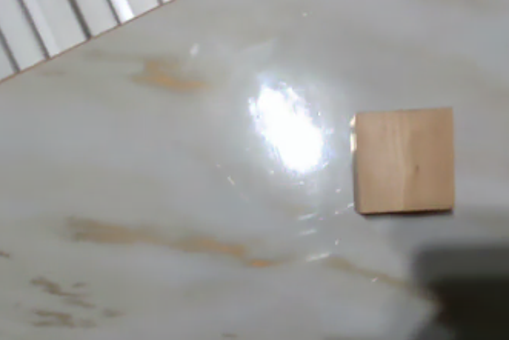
In reality, the block at [405, 139] is 0.05 m wide.
